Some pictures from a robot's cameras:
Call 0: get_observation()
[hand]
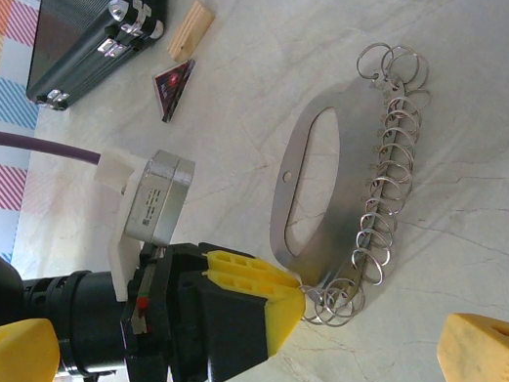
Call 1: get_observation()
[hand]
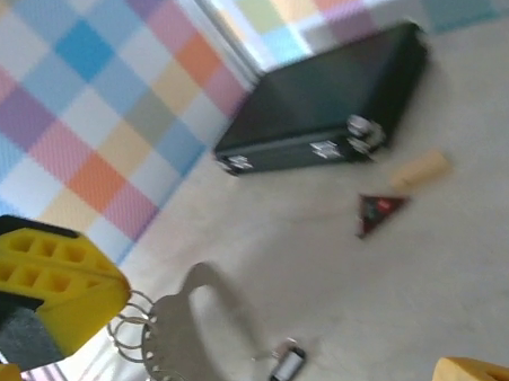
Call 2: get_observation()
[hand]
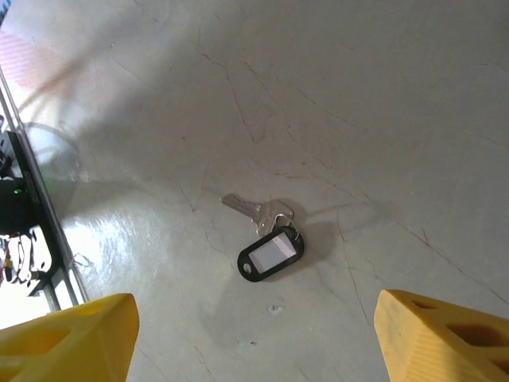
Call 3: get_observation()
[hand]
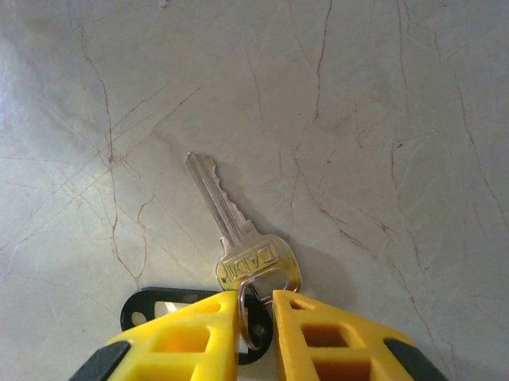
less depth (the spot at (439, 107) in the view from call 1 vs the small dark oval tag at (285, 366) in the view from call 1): The small dark oval tag at (285, 366) in the view from call 1.
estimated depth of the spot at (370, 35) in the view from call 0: 256 mm.
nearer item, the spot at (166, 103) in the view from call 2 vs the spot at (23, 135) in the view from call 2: The spot at (166, 103) in the view from call 2.
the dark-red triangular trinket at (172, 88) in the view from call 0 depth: 399 mm.
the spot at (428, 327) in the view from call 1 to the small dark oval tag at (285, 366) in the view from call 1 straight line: 139 mm.
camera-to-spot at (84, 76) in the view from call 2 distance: 314 mm.
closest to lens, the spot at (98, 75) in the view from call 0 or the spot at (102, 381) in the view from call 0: The spot at (102, 381) in the view from call 0.
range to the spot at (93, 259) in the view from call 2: 286 mm.
